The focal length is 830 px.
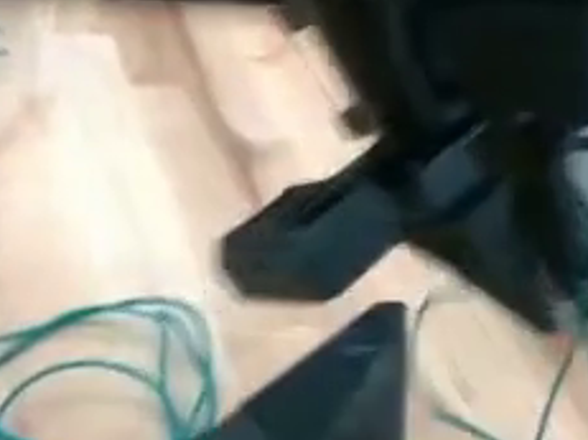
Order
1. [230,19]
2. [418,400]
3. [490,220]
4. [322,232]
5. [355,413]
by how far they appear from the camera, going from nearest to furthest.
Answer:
[355,413]
[322,232]
[490,220]
[418,400]
[230,19]

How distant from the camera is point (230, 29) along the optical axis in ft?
2.081

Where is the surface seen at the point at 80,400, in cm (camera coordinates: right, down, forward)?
(-8.2, 7.2, 35.5)

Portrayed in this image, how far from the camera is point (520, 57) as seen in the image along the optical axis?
0.738 ft

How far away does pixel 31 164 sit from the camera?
47.0 centimetres

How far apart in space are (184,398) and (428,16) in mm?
201

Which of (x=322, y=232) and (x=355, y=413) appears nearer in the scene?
(x=355, y=413)

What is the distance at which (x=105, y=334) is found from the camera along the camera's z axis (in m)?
0.384

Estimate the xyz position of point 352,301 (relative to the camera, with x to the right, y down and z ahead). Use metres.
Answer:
(0.031, 0.041, 0.424)

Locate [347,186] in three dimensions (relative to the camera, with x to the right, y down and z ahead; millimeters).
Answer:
(16, -9, 234)

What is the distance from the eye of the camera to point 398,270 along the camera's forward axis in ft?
1.465

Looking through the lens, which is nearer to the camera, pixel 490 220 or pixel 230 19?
pixel 490 220

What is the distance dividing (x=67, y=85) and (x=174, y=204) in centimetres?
12.6

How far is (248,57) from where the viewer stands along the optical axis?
23.80 inches

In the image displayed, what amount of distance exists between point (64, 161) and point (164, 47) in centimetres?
15.0

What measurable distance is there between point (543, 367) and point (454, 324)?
5.1 centimetres

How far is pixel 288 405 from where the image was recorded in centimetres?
7.6

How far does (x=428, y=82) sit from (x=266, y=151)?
277mm

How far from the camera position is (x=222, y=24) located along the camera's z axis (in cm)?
63.9

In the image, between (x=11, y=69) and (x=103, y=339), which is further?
(x=11, y=69)

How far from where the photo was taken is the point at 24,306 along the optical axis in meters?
0.391

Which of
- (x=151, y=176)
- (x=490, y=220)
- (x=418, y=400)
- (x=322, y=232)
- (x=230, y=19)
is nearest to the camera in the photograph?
(x=322, y=232)

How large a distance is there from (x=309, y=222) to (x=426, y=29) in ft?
0.221
